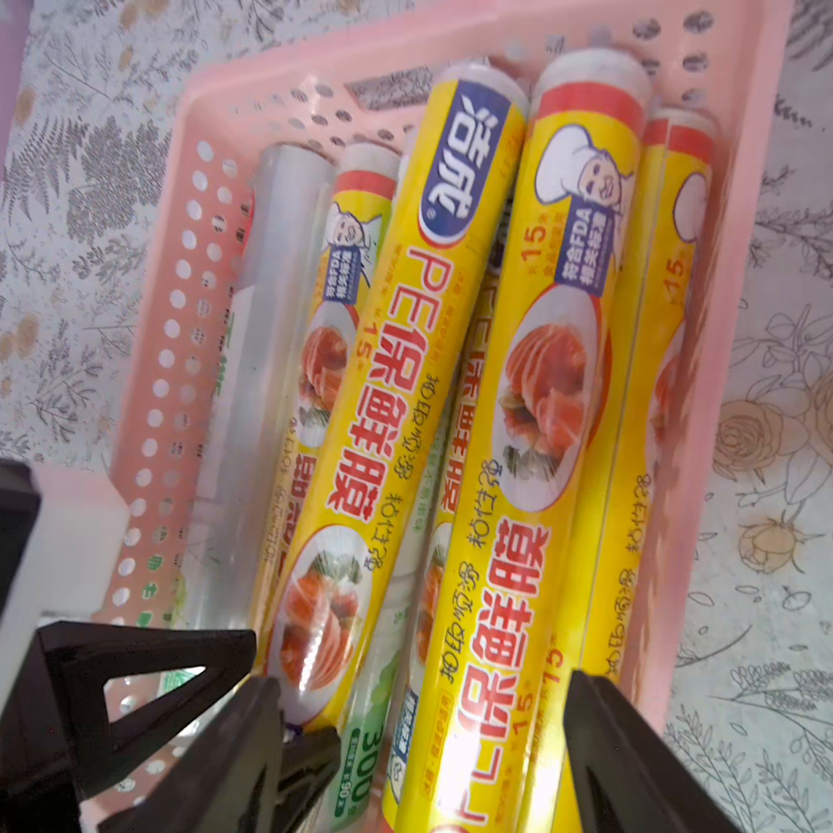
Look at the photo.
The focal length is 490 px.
Side offset from my fingertips to the pink basket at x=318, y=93? (Unit: cm) -> 4.8 left
What's the z-distance of the pink basket from the camera? (Unit: cm) Leave out the unit. -> 22.3
Where is the pink basket vertically relative to where my hand is pointing, in the wrist camera image? (Unit: cm) -> 11.6 up
